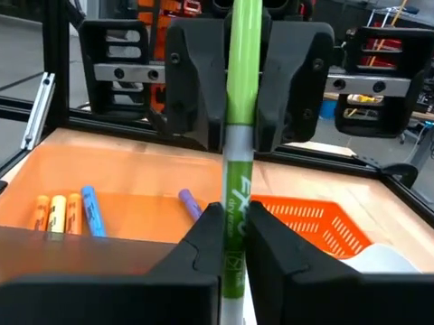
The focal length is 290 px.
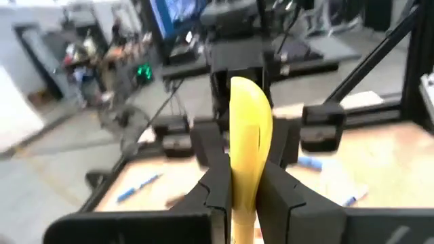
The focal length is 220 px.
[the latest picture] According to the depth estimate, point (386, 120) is 488 millimeters from the camera.
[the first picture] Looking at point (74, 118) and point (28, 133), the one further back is point (74, 118).
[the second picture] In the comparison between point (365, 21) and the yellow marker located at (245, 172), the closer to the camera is the yellow marker located at (245, 172).
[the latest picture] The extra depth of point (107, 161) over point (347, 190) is 2083 millimeters.
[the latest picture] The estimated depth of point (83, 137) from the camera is 3271 millimeters.
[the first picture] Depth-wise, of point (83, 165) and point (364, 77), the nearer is point (364, 77).
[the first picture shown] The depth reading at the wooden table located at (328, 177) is 640 millimeters.
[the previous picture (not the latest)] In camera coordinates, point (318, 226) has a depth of 428 millimeters.
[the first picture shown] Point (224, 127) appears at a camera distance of 99 millimeters.
